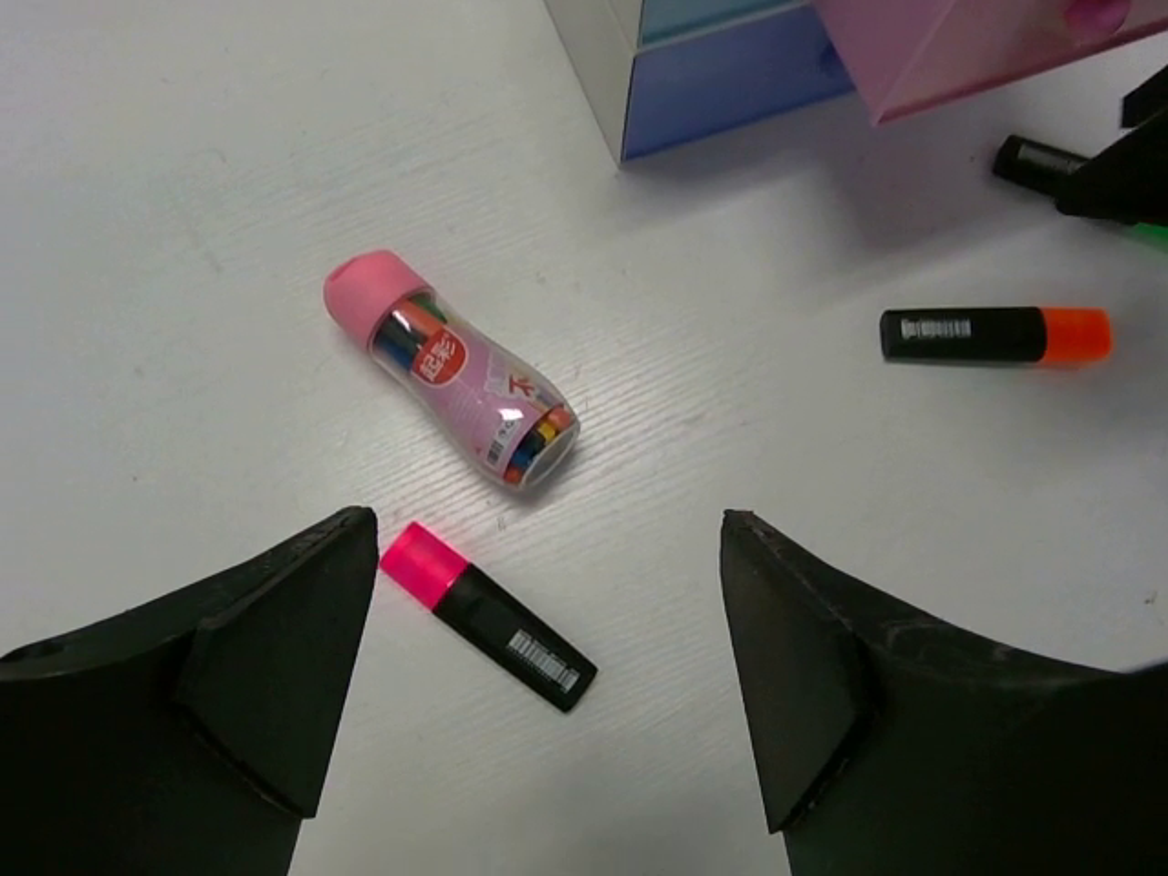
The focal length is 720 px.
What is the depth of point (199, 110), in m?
0.375
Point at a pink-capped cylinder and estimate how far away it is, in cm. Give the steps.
Position in the image: (513, 424)
Edges: (415, 397), (480, 332)
Apparent size = sqrt((480 - 415)^2 + (397 - 332)^2) = 92 px
Real size ≈ 4.0 cm
Distance from the camera = focal length * real size / apparent size = 720 * 4.0 / 92 = 31.3 cm
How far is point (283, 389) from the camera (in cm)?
34.2
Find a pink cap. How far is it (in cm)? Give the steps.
Position in the image: (362, 291)
Edges: (338, 321), (398, 257)
Apparent size = sqrt((398 - 338)^2 + (321 - 257)^2) = 88 px
Real size ≈ 3.9 cm
Distance from the camera = focal length * real size / apparent size = 720 * 3.9 / 88 = 31.9 cm
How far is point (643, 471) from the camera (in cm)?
33.6
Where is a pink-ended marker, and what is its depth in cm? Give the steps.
Position in the image: (464, 597)
Edges: (395, 543), (583, 690)
Apparent size = sqrt((583 - 395)^2 + (690 - 543)^2) = 239 px
Real size ≈ 10.3 cm
Distance from the camera = focal length * real size / apparent size = 720 * 10.3 / 239 = 31.0 cm
